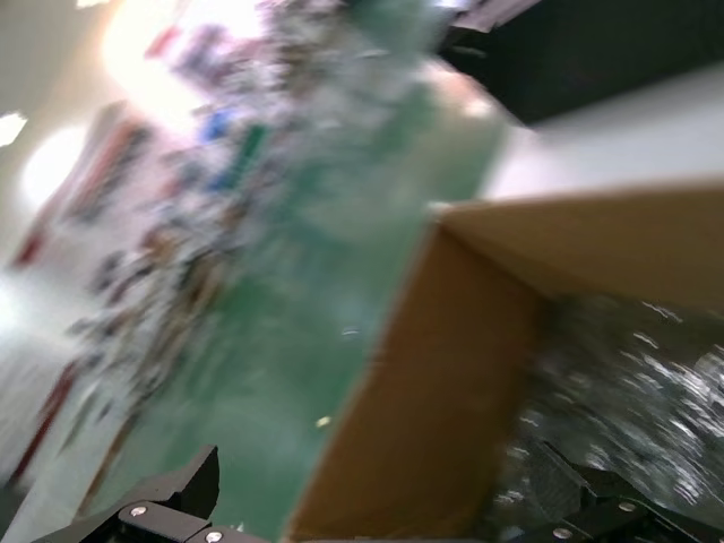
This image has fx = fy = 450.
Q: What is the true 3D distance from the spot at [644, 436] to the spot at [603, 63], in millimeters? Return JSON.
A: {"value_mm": 326}
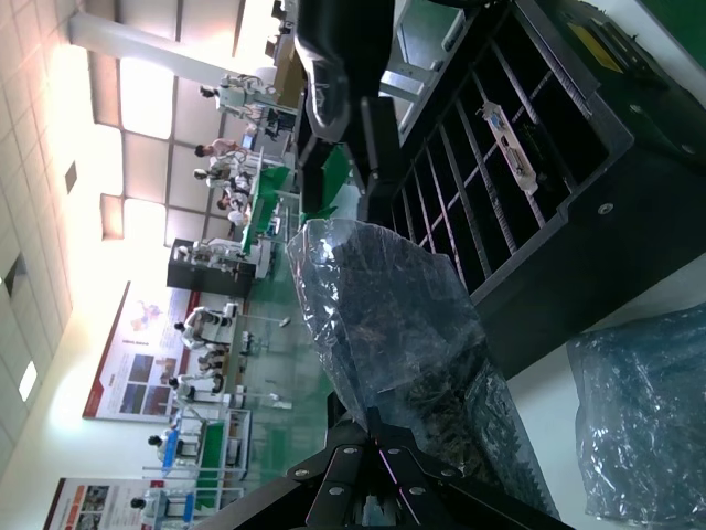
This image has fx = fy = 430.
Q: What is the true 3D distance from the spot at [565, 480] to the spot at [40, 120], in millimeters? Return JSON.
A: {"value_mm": 6521}
